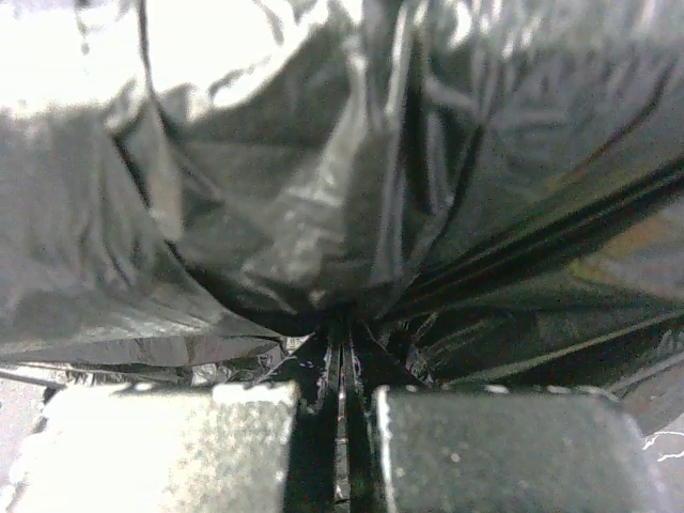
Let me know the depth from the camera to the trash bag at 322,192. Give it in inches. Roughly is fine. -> ~3 in
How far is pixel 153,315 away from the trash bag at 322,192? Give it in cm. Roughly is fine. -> ~6 cm
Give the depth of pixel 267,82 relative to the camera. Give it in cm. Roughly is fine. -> ~7 cm
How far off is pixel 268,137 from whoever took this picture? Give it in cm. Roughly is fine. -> ~8 cm
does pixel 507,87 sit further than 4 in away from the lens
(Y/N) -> N
